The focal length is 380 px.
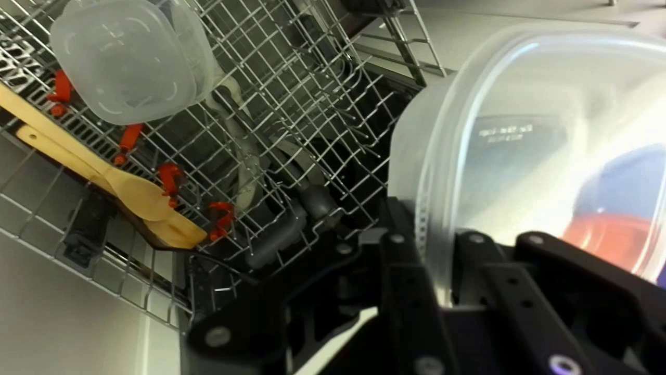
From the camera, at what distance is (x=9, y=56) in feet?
1.53

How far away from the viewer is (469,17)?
809 millimetres

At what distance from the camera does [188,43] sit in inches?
18.34

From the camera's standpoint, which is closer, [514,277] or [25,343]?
[514,277]

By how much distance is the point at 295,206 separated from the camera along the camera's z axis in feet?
2.39

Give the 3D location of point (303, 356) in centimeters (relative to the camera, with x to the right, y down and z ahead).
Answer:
(-0.9, 4.6, 10.4)

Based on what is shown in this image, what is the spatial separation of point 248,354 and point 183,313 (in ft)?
1.95

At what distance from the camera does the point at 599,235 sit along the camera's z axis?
0.22m

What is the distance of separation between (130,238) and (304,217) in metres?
0.29

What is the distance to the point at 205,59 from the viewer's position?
491mm

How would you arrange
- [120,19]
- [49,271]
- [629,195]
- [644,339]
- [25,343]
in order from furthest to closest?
[49,271] → [25,343] → [120,19] → [629,195] → [644,339]

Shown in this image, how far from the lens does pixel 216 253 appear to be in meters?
0.71

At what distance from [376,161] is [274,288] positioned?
0.63 meters

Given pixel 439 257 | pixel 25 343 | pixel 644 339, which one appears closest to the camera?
pixel 644 339

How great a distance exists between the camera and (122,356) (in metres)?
0.60

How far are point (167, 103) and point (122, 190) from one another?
18.7 cm

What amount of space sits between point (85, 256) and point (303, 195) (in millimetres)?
359

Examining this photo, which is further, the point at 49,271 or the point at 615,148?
the point at 49,271

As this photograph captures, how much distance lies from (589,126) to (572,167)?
0.079 ft

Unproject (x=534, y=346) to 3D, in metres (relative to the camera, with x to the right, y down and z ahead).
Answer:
(0.039, 0.031, 0.074)

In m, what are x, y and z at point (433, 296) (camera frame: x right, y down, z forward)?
(0.024, 0.027, 0.094)

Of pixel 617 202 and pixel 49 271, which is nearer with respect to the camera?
pixel 617 202

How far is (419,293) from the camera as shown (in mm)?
94
